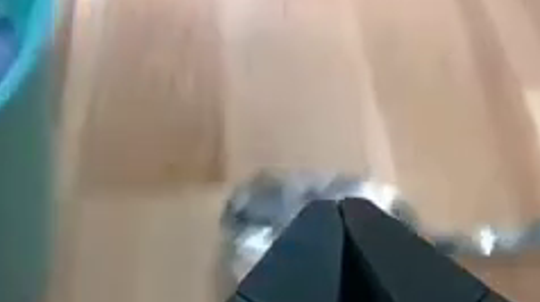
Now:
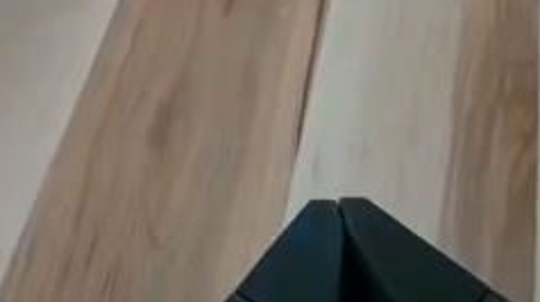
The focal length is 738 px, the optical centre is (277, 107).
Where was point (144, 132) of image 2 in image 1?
out of view
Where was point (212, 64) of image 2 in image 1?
out of view
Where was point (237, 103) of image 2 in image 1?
out of view
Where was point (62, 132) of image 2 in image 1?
out of view
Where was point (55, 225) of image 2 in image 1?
out of view
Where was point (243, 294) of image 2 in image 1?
on the gripper
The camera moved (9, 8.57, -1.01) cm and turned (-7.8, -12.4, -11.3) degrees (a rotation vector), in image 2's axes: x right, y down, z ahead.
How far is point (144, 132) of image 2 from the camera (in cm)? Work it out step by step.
Match in image 1: out of view, so can't triangulate
Depth ≈ 13.9 cm
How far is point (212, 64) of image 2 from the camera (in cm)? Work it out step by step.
Match in image 1: out of view, so can't triangulate
Depth ≈ 14.8 cm
